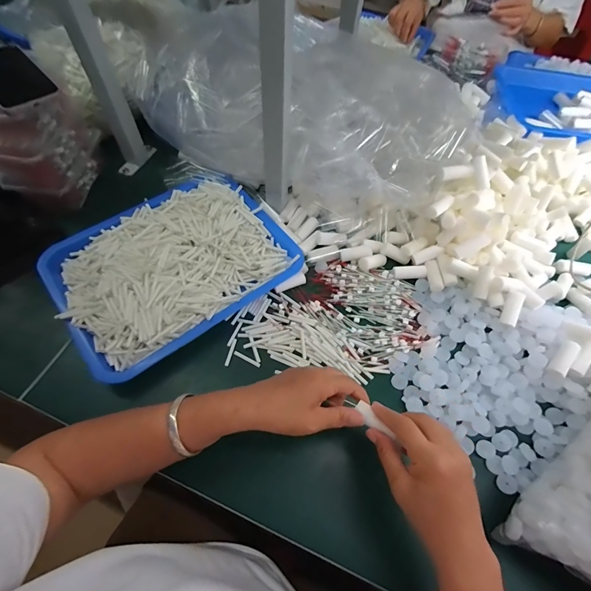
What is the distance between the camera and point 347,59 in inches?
22.55

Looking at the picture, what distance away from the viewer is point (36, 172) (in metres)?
0.524

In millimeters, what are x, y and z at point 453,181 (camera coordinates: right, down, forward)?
(252, -182, 524)

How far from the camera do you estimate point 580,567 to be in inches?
11.71

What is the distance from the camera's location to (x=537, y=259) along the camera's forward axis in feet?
1.794

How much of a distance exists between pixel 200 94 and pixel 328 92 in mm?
195

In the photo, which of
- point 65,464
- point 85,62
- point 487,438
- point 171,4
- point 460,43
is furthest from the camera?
point 460,43

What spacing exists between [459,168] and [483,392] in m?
0.334

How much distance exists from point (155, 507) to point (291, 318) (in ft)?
1.172

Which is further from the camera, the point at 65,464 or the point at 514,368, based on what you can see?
the point at 514,368

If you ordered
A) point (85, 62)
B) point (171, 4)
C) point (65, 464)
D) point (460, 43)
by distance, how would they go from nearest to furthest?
point (65, 464), point (85, 62), point (171, 4), point (460, 43)

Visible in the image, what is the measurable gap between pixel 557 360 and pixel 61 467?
580 millimetres

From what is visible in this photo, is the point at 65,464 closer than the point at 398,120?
Yes

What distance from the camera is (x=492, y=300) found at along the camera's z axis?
0.485 metres

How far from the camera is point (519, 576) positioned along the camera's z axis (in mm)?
640

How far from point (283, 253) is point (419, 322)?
0.770ft

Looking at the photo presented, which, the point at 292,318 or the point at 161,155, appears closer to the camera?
the point at 292,318

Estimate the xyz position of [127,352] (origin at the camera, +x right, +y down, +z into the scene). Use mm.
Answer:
(-216, 73, 421)

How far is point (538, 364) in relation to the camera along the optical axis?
439mm

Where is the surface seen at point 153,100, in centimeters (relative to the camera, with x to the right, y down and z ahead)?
(-23.5, -32.4, 54.6)

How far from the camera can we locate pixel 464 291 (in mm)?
505

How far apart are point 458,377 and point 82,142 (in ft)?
2.283

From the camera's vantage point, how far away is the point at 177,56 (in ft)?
1.770
